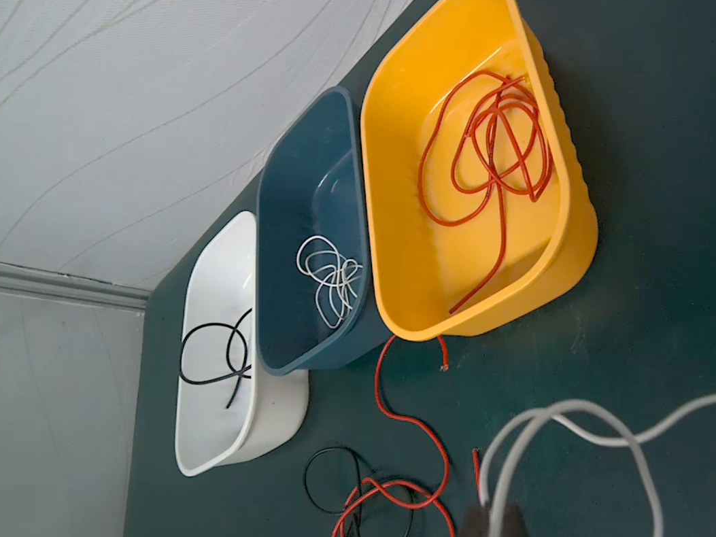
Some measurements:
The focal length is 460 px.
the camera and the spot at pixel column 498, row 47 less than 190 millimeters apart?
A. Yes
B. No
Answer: B.
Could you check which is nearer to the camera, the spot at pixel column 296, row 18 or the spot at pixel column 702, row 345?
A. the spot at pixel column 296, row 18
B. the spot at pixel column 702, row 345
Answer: B.
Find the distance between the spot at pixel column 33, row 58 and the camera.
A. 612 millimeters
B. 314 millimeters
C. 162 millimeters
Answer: A.
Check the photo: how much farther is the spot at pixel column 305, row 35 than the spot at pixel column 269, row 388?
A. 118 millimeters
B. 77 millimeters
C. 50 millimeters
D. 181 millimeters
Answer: A.
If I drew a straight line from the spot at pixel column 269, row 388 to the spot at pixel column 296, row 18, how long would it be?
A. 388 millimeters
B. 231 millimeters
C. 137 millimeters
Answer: A.
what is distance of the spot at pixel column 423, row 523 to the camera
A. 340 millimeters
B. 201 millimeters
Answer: A.
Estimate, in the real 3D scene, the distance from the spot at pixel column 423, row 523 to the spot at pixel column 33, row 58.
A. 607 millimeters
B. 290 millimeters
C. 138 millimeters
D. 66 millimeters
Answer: A.
